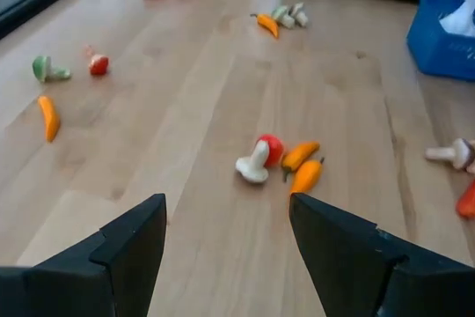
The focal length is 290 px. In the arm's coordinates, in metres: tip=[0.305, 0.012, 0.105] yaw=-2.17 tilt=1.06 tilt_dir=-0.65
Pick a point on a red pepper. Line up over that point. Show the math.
Red pepper: pixel (465, 208)
Going straight down, the gripper lands at: (202, 297)
Gap right in the image ~ 0.224 m
Gap up in the image ~ 0.072 m
Image right, in the arm's axes = (cos(yaw), sin(yaw)) = (cos(-2.17), sin(-2.17)) = (-0.564, -0.826)
Image up, in the arm's axes = (-sin(yaw), cos(yaw)) = (0.826, -0.564)
Move = gap right * image right + gap up * image up = 0.224 * (-0.564, -0.826) + 0.072 * (0.826, -0.564) = (-0.067, -0.226) m
Target = tip + move = (0.305, 0.012) + (-0.067, -0.226) = (0.238, -0.214) m
Length of the move = sqrt((-0.067)**2 + (-0.226)**2) = 0.236 m
Lined up already (within 0.02 m)? 0.236 >= 0.02, so no
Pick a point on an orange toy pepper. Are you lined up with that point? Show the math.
Orange toy pepper: pixel (266, 21)
Going straight down, the gripper lands at: (202, 297)
Gap right in the image ~ 0.092 m
Gap up in the image ~ 0.374 m
Image right, in the arm's axes = (cos(yaw), sin(yaw)) = (cos(-2.17), sin(-2.17)) = (-0.564, -0.826)
Image up, in the arm's axes = (-sin(yaw), cos(yaw)) = (0.826, -0.564)
Move = gap right * image right + gap up * image up = 0.092 * (-0.564, -0.826) + 0.374 * (0.826, -0.564) = (0.257, -0.287) m
Target = tip + move = (0.305, 0.012) + (0.257, -0.287) = (0.562, -0.275) m
Length of the move = sqrt(0.257**2 + (-0.287)**2) = 0.385 m
Lined up (within 0.02 m)? 0.385 >= 0.02, so no
